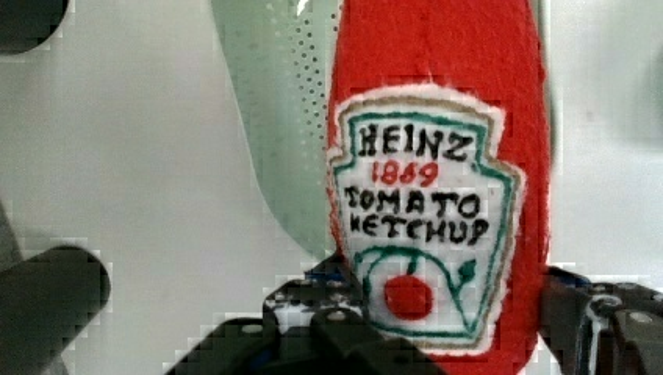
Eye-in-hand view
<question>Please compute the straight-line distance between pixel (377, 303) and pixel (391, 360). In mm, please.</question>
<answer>Roughly 52 millimeters.</answer>
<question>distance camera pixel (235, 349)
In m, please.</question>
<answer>The camera is 0.097 meters from pixel (235, 349).</answer>
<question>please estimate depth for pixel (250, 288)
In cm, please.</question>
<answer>I'd estimate 32.2 centimeters.</answer>
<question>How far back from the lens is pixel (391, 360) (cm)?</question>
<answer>It's roughly 8.5 centimeters from the lens.</answer>
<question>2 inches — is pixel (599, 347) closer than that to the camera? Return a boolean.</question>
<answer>False</answer>
